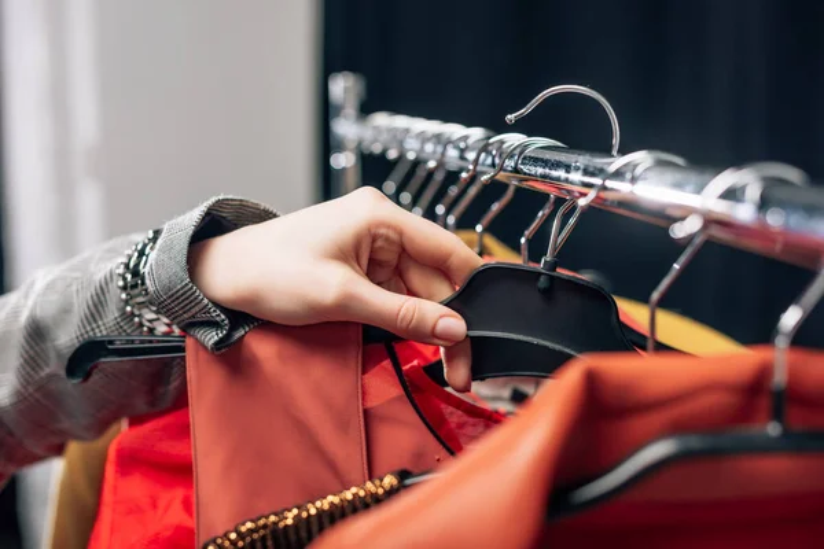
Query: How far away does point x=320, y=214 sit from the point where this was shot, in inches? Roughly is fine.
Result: 25 in
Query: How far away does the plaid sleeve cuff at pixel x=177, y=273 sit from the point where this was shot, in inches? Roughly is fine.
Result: 25 in
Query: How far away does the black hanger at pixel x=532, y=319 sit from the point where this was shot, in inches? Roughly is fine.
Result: 25 in
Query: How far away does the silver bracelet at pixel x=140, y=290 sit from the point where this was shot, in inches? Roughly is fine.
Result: 26 in
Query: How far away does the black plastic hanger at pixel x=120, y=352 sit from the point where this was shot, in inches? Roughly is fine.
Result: 26 in
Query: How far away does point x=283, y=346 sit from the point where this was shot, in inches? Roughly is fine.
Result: 25 in
